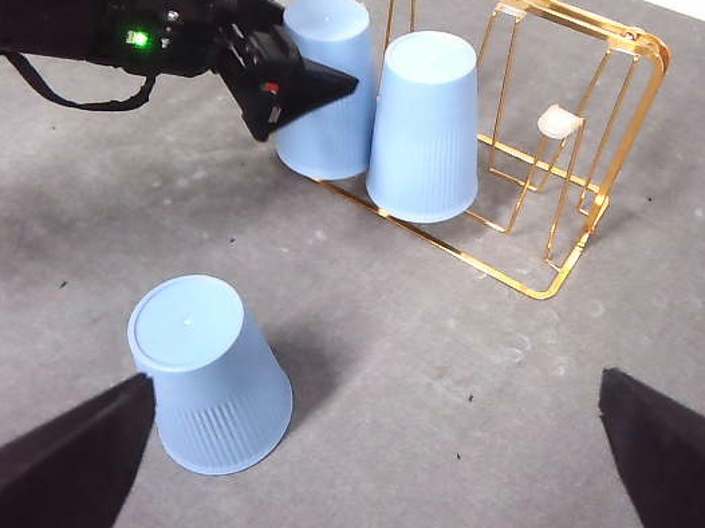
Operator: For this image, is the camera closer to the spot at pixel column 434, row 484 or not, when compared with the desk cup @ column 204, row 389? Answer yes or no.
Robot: No.
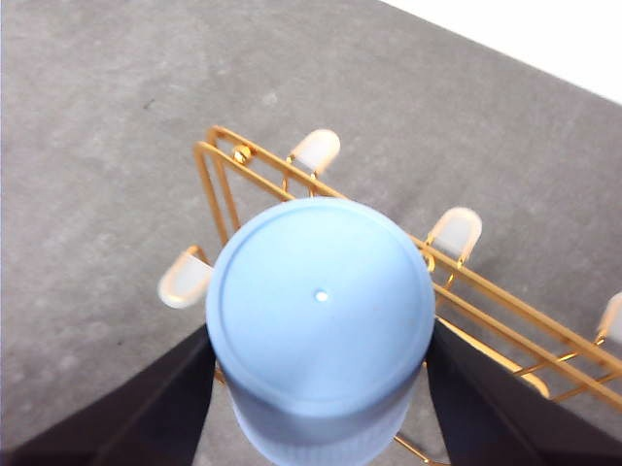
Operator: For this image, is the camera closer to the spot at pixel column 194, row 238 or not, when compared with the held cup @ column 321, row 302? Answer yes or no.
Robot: No.
